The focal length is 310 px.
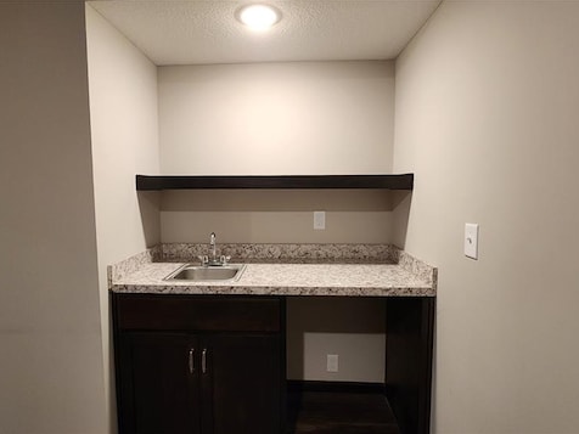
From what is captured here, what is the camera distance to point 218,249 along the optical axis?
2.04 metres

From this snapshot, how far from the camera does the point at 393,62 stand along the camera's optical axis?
76.3 inches

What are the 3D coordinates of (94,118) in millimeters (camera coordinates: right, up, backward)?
(-839, 422, -1285)

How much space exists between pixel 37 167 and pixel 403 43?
6.22 ft

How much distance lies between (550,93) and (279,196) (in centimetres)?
145

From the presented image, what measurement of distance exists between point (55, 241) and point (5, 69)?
754 millimetres

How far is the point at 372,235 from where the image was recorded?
2.07 meters

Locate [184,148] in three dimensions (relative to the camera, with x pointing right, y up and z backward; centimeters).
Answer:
(-69, 45, -199)

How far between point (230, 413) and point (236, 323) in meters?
0.45

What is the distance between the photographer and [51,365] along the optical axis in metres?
1.36

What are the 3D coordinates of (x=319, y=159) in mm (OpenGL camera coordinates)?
(185, 367, -2010)

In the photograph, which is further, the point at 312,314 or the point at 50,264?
the point at 312,314

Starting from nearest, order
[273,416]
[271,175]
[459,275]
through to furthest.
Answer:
[459,275], [273,416], [271,175]

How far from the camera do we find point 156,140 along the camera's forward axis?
76.6 inches

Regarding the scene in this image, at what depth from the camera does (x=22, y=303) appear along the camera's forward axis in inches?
52.4

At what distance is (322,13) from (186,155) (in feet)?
3.72

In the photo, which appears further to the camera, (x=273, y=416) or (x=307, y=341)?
(x=307, y=341)

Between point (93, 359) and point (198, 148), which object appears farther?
point (198, 148)

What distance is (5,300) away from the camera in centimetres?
133

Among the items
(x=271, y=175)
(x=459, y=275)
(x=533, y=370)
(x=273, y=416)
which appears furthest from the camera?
(x=271, y=175)

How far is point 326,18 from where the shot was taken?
1.44 meters

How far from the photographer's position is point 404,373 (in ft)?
5.65

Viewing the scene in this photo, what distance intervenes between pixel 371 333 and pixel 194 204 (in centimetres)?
146
